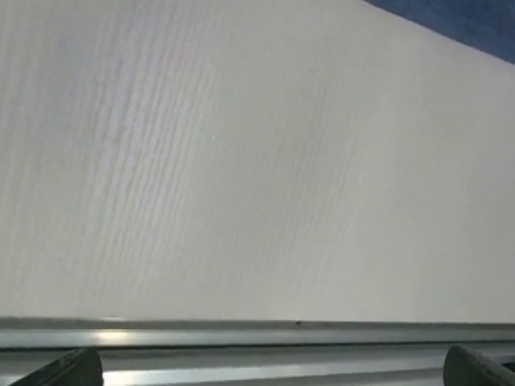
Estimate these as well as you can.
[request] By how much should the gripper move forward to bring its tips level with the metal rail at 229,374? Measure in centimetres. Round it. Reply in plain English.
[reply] Ignoring sideways offset, the metal rail at 229,374 is ahead of the fingertips along the gripper's pointing direction by 10 cm.
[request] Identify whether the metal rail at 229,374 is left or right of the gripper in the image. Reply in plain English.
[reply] The lateral correction needed for the metal rail at 229,374 is to the left.
